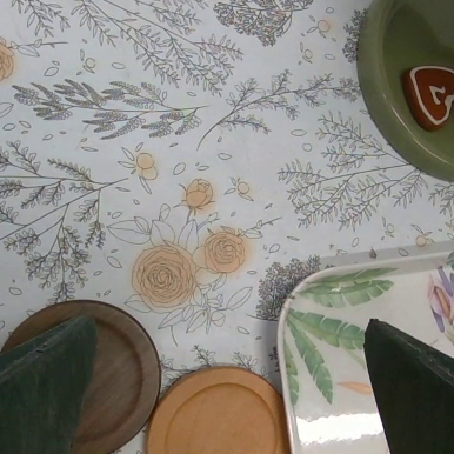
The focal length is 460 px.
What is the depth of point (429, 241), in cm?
33.5
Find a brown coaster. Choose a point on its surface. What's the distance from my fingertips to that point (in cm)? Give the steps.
Where the fingertips would meet: at (231, 330), depth ≈ 14.9 cm
Brown coaster: at (217, 434), depth ≈ 27.6 cm
Ahead = object depth - fingertip depth = 27.6 - 14.9 = 12.7 cm
Right of the fingertips ≈ -1.0 cm
Down from the fingertips ≈ 7.8 cm
Distance = √(ahead² + right² + down²) = √(12.7² + (-1.0)² + 7.8²) = 14.9 cm
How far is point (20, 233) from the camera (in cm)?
26.1
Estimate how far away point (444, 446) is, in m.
0.10
